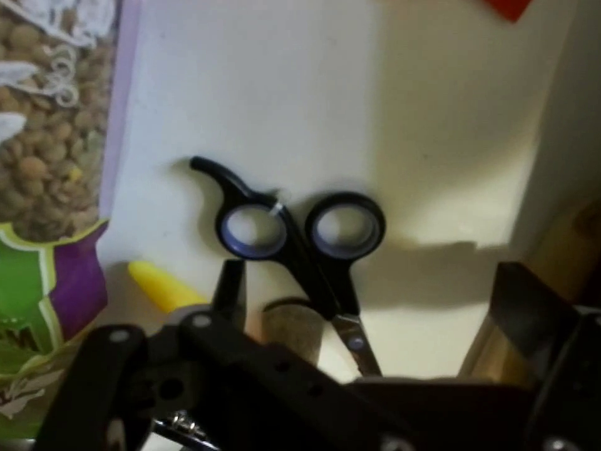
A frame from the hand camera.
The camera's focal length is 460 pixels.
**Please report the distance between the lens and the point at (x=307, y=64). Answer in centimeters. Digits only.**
13.7

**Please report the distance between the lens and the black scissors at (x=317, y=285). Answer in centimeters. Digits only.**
17.9

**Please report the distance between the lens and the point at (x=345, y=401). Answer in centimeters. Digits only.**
8.0

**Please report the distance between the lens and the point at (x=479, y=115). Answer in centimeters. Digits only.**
14.7

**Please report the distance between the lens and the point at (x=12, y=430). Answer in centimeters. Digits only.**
17.2

